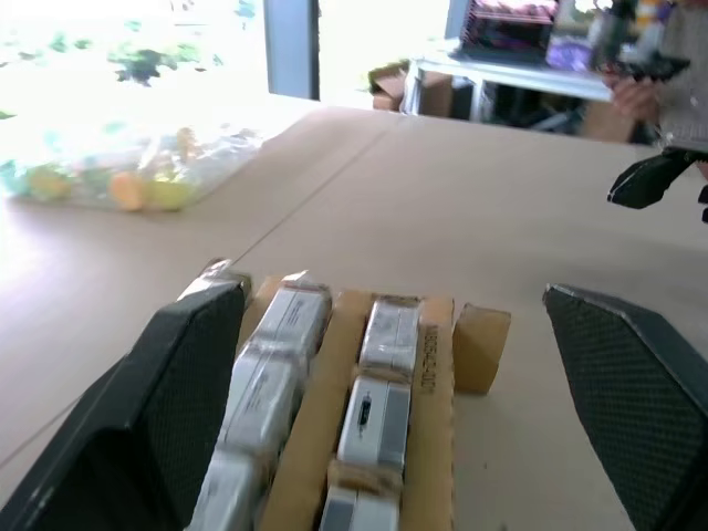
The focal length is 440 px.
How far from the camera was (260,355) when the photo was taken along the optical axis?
0.18 metres

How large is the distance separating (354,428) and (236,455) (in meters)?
0.04

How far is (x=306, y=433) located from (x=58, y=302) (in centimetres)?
21.0

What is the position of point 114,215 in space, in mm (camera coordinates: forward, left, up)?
(378, 209, 48)

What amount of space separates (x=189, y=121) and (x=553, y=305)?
0.47 metres

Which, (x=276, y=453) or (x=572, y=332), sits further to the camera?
(x=276, y=453)

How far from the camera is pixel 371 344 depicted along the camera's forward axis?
0.19 metres

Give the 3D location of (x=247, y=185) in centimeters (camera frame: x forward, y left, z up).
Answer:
(43.9, 10.7, 8.5)

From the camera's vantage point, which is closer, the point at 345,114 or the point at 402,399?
the point at 402,399

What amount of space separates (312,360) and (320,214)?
0.22 m

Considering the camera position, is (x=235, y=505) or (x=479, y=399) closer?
(x=235, y=505)

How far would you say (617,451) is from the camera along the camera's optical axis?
7.3 centimetres

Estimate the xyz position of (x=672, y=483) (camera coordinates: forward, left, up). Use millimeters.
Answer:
(61, -46, -31)

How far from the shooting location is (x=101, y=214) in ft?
1.24

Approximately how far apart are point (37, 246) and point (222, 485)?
300 mm

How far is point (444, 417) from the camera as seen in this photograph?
0.17 metres

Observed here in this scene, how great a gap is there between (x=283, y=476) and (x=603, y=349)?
11.6 cm

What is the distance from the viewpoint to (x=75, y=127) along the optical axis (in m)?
0.41

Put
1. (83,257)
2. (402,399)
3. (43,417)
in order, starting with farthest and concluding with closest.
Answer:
1. (83,257)
2. (43,417)
3. (402,399)

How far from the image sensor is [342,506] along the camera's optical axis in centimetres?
13.4

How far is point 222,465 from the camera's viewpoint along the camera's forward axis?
143 mm

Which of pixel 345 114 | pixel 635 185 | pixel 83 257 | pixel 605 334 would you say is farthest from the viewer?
pixel 345 114

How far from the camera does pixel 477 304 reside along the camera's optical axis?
28.6 centimetres
